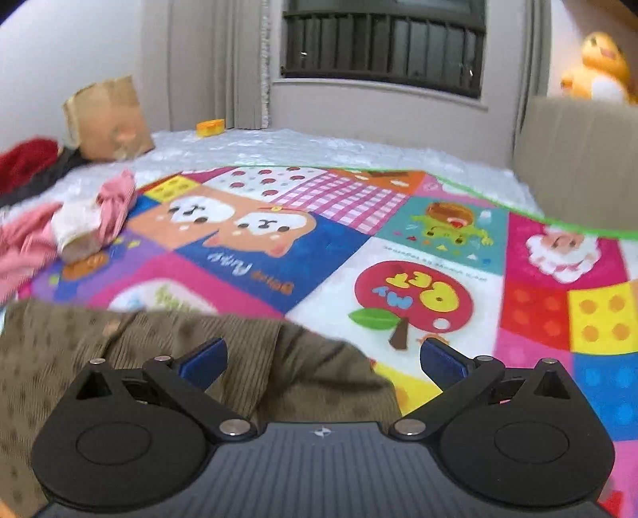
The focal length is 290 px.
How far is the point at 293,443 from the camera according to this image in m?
0.053

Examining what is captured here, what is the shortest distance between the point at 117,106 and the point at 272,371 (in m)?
1.126

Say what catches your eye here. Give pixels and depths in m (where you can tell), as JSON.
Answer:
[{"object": "small orange tub", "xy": [210, 128], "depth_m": 1.075}, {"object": "bunched pink cloth", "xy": [116, 203], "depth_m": 0.421}, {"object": "dark barred window", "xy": [383, 44]}, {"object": "glossy play mat", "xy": [399, 247], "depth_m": 0.392}, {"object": "creased brown paper bag", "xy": [108, 116], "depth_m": 0.746}]

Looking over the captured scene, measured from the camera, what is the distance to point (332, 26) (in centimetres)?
159.5

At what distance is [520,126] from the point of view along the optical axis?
1340mm

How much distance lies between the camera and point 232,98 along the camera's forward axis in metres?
1.924

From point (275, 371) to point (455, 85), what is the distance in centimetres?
205.5

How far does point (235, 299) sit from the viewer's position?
28.2 centimetres

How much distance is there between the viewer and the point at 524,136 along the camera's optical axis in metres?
0.816

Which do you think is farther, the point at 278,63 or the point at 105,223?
the point at 278,63

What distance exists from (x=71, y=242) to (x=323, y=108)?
1.939m

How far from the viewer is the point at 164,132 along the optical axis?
1.301 meters

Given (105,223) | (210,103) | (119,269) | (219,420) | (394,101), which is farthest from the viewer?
(210,103)

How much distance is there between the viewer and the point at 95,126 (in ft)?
2.409

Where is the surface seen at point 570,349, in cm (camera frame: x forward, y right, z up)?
(22.4, 26.2, -8.4)

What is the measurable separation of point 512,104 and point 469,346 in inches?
73.47

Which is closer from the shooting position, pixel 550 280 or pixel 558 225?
pixel 550 280

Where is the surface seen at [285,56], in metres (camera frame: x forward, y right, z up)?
(1.794, -0.276, 1.589)
